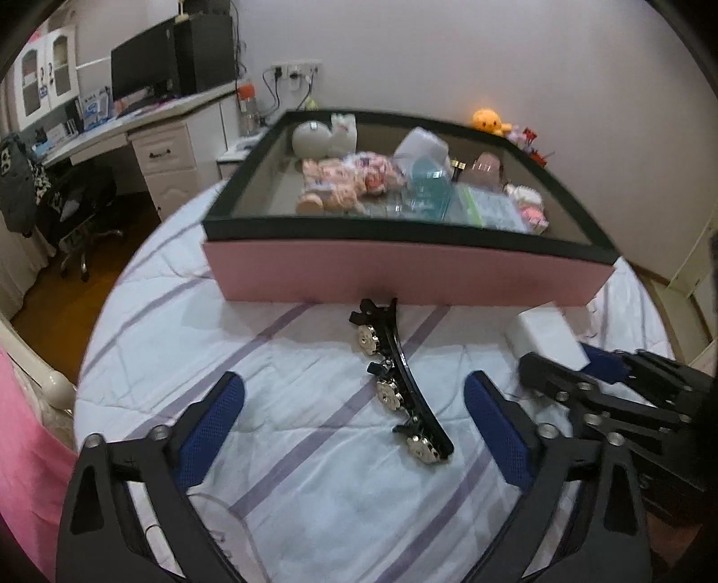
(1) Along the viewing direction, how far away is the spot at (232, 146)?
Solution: 1.002 m
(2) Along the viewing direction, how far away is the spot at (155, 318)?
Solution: 0.141 m
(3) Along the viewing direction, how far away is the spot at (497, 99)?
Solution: 0.909 m
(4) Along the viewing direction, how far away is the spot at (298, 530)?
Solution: 0.081 m
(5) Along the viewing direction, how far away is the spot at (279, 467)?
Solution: 0.099 m
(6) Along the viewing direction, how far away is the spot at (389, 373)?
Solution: 0.125 m
